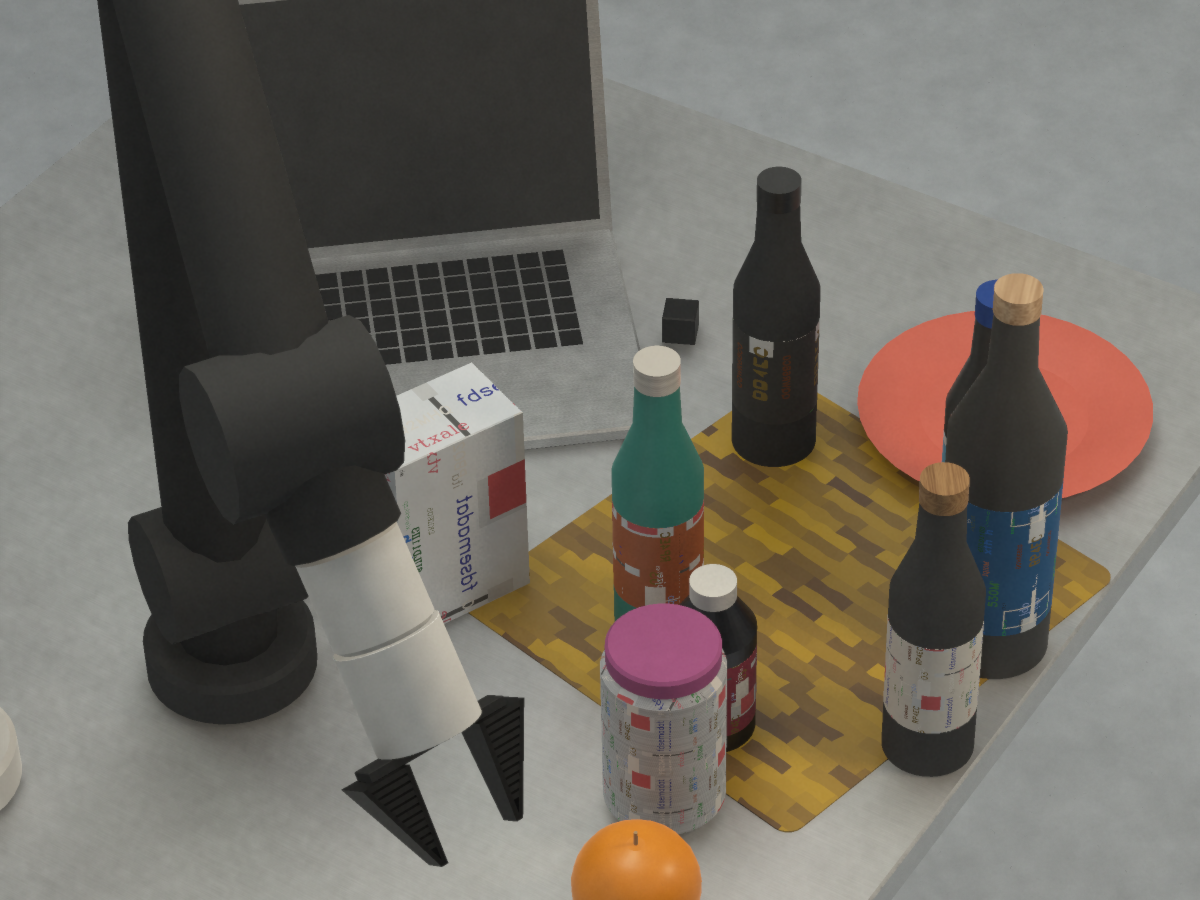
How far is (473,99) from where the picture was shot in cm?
263.3

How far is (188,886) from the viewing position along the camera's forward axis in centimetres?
221.8

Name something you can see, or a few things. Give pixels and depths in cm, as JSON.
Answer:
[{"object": "jar", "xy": [664, 717], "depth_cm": 216.2}]

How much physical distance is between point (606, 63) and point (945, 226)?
147.2 centimetres

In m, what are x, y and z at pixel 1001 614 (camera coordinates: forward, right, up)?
(2.300, 0.260, -0.107)

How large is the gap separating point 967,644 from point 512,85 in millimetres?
651

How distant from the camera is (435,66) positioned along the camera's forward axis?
8.593 feet

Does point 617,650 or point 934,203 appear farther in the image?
point 934,203

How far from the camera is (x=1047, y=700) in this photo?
3.345 meters

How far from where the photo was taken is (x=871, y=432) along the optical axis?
2.502m

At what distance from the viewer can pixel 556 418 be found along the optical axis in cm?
252.5

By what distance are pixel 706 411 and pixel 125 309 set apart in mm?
448

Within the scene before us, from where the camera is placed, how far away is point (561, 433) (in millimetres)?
2513

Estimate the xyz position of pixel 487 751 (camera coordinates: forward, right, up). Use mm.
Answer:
(1915, -61, -163)

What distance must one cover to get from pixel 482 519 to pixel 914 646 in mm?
319

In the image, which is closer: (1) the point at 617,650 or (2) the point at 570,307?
(1) the point at 617,650

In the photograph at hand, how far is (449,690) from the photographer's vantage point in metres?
1.880

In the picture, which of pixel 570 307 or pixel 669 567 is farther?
pixel 570 307
